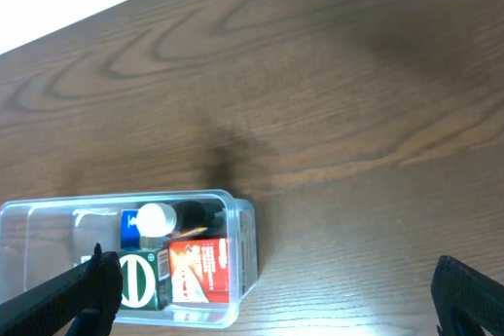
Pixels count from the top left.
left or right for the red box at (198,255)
Left
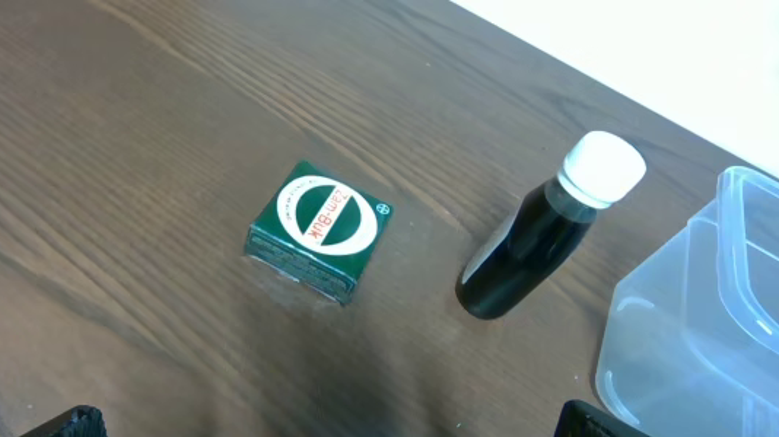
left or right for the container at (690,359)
Right
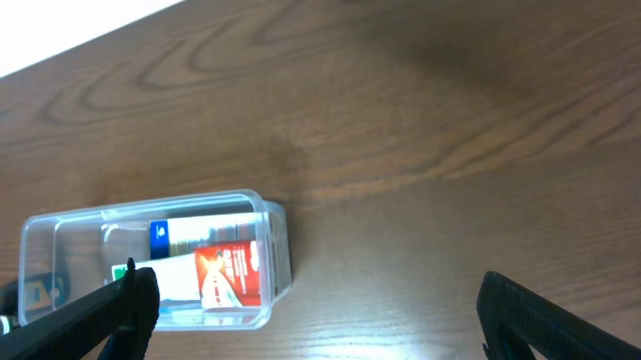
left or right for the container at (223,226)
Left
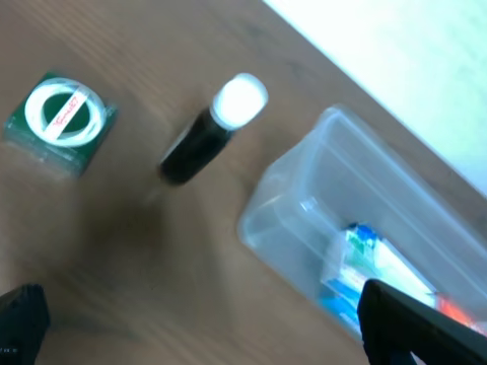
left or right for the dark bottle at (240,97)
Right
